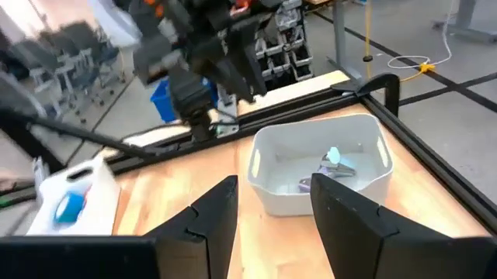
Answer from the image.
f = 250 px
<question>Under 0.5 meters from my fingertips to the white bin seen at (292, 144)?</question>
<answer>Yes</answer>
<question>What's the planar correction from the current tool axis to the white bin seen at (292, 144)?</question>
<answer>Right: 0.064 meters, down: 0.107 meters</answer>
